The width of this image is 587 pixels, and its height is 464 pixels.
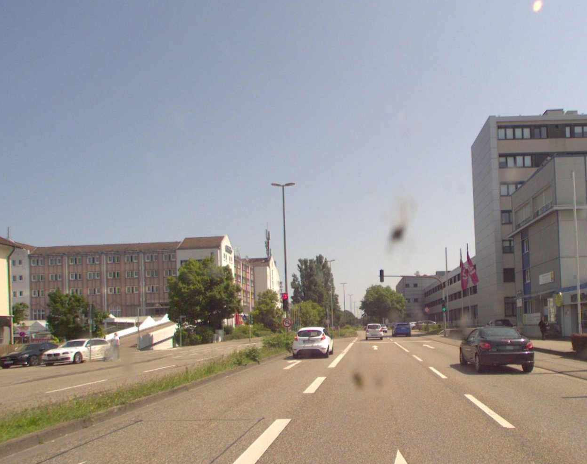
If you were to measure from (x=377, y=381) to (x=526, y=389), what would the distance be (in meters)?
3.78

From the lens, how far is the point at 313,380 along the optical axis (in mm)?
11984

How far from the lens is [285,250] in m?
29.1

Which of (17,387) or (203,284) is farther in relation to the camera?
(203,284)

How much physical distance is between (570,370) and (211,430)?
10.5m

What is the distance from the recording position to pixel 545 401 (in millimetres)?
7408

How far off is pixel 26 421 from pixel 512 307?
50.9 metres

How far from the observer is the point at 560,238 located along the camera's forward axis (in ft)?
109

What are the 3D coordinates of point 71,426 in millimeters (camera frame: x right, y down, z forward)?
(-3280, 2902, 7090)

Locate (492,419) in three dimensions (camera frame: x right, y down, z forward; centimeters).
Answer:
(300, 274, 616)

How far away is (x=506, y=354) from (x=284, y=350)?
48.8 ft

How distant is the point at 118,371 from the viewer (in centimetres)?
2081

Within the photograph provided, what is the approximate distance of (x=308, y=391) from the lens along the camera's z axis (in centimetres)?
1016

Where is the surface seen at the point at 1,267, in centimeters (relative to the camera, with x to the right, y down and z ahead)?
(-2331, 328, 4211)

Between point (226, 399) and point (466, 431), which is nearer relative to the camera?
point (466, 431)

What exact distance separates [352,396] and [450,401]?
7.04ft

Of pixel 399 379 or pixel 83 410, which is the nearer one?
pixel 83 410

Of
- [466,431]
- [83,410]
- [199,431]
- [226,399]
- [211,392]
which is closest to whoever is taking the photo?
[466,431]

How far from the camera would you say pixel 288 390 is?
1048cm

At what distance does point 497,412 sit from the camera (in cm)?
675

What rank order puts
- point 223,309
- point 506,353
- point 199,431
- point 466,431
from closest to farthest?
point 466,431, point 199,431, point 506,353, point 223,309

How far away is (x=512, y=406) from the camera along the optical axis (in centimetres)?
715

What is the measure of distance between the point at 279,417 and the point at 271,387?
3.84 m
